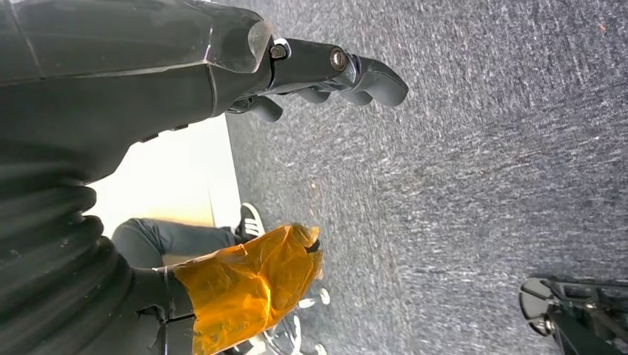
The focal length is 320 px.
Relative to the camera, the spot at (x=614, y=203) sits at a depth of 40.1 cm.
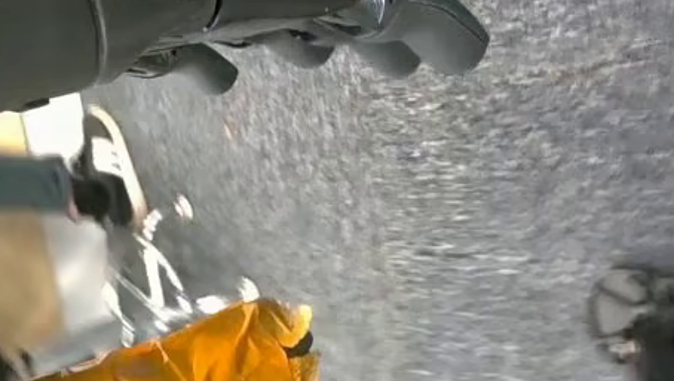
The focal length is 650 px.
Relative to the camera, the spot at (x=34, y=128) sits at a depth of 120.4 cm.
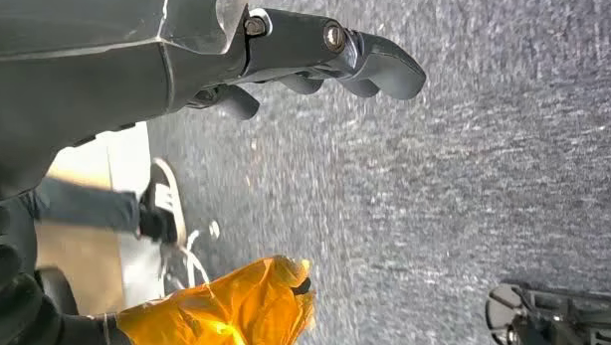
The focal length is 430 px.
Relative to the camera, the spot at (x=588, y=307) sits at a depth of 46.7 cm.
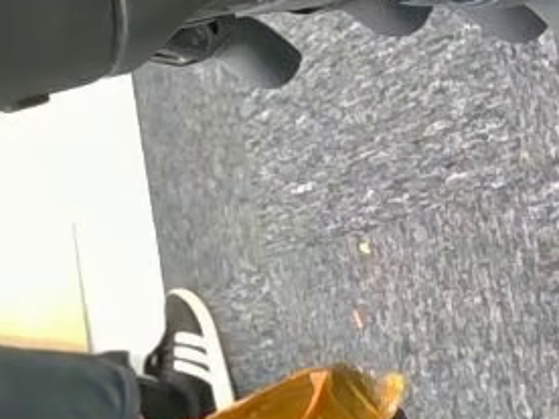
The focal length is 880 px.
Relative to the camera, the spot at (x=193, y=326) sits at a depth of 119.7 cm.
